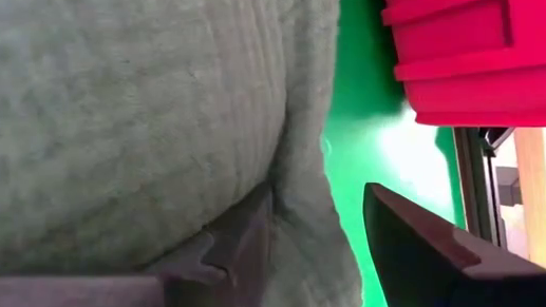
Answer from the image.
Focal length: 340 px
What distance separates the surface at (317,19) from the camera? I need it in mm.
approximately 111 mm
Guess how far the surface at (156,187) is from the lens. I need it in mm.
approximately 80 mm
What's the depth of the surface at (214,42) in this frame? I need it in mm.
approximately 87 mm
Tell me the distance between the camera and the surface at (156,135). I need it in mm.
approximately 80 mm
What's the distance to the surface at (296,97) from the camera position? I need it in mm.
approximately 114 mm
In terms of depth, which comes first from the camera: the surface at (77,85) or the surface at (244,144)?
the surface at (77,85)
